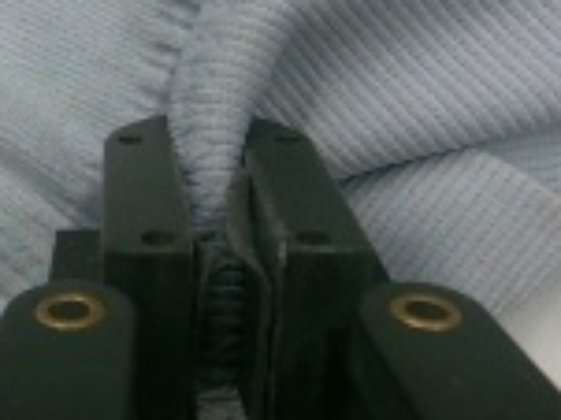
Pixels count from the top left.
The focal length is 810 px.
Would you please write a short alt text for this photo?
Gripper jaws pinching a fold of ribbed grey-blue fabric.
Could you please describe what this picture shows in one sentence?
A close-up view shows two dark gripper jaws holding a fold of soft, ribbed, grey-blue fabric, with more of the fabric spread out behind them.
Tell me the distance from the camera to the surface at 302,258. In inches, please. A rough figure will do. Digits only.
3
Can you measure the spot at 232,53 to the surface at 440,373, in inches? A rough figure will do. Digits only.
2
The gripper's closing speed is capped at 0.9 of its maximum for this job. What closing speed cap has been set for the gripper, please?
0.9 of its maximum
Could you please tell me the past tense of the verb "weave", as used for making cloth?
Wove
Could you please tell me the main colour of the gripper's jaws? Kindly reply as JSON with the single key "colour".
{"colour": "black"}
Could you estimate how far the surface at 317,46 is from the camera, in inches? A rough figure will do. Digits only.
4
